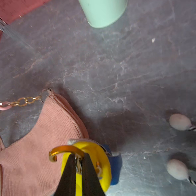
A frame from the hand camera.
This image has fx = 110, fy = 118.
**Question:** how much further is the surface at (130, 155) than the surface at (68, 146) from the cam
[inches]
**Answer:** 4.4

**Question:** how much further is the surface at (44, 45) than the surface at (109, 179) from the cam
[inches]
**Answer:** 9.1

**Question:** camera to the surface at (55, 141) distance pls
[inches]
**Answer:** 8.9

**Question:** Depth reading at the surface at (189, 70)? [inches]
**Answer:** 8.3

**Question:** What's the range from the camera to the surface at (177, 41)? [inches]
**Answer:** 8.9

